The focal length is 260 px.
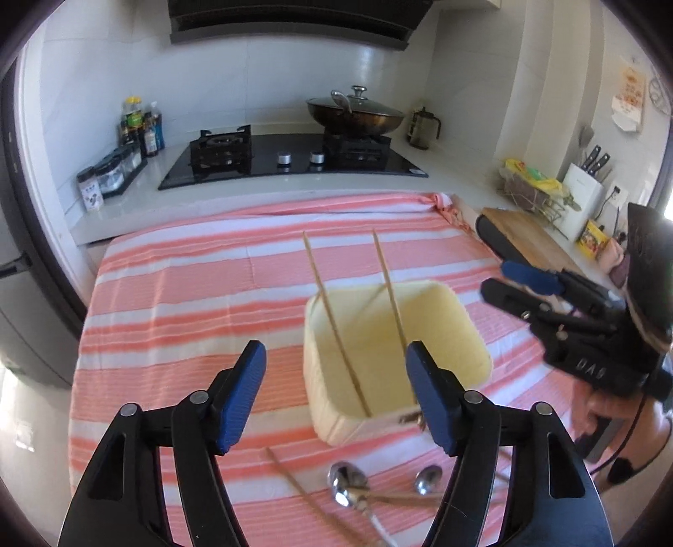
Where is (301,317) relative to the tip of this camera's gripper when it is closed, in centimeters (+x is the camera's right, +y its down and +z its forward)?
(-4.7, 2.3, 24.3)

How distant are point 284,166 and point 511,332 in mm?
647

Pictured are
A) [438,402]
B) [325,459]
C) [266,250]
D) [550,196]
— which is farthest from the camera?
[550,196]

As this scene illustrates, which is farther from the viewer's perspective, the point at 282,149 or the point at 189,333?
the point at 282,149

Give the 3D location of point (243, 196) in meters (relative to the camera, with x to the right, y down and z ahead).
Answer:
(-0.192, -0.172, 0.508)

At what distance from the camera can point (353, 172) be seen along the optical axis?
656mm

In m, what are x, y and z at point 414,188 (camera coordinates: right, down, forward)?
(0.214, -0.238, 0.638)

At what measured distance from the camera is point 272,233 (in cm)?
50.1

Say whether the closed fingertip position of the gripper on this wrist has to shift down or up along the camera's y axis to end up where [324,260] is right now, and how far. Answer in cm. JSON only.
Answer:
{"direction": "up", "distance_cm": 6.7}

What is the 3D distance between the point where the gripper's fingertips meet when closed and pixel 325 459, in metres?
0.20

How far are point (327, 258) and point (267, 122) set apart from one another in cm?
78.2

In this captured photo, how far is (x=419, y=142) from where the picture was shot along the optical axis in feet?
3.31

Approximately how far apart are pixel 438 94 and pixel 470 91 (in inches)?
7.78

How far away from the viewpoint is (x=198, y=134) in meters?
0.83

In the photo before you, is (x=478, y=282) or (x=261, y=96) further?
(x=261, y=96)

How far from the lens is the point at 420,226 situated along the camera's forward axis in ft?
1.97

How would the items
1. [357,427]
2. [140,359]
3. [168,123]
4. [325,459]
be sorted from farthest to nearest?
[168,123] > [140,359] > [325,459] > [357,427]

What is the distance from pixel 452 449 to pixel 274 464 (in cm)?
24.2

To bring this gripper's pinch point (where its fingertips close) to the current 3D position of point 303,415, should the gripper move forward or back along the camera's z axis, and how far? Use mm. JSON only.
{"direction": "forward", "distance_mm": 143}

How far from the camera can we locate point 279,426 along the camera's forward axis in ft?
0.85

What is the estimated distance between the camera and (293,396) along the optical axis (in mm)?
289

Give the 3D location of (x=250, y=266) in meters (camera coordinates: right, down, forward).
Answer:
(-0.145, -0.020, 0.435)

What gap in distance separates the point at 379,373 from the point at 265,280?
23.3cm

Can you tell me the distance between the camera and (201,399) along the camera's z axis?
0.249 ft

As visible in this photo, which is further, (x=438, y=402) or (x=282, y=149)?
(x=282, y=149)

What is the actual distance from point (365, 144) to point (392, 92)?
0.47 m

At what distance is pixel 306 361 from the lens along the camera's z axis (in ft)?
0.86
